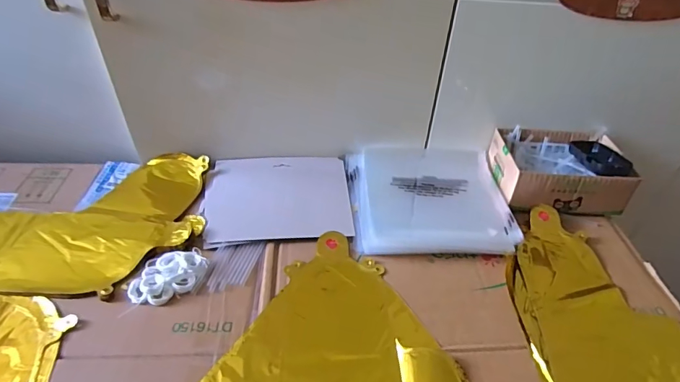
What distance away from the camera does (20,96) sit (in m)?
1.205

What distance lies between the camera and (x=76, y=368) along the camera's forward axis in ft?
1.490

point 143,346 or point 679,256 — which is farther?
point 679,256

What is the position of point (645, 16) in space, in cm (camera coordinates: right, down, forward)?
(41.5, -23.6, 58.3)

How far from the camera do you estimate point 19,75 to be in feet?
3.969

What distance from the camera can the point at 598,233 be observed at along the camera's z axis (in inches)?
24.23

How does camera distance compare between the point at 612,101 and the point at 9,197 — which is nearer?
the point at 9,197

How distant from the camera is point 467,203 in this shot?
0.634 m

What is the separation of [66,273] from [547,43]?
738 mm

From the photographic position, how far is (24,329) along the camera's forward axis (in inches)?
18.82

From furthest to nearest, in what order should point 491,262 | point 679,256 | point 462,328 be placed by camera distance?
point 679,256 → point 491,262 → point 462,328

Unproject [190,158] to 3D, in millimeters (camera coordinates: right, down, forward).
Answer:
(-233, -50, 703)

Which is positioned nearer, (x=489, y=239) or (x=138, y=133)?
(x=489, y=239)

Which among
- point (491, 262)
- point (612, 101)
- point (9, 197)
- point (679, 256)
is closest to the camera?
point (491, 262)

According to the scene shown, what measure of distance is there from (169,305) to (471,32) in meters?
0.560

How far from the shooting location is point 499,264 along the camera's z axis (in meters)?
0.567

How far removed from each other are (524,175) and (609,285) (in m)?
0.180

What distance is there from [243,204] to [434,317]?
308mm

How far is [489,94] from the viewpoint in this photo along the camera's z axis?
28.29 inches

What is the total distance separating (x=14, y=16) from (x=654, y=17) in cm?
145.7

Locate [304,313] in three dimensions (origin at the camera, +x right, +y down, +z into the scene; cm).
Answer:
(-4.0, 14.3, 50.6)

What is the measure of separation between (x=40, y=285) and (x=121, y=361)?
165mm

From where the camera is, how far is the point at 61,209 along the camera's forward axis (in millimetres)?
622
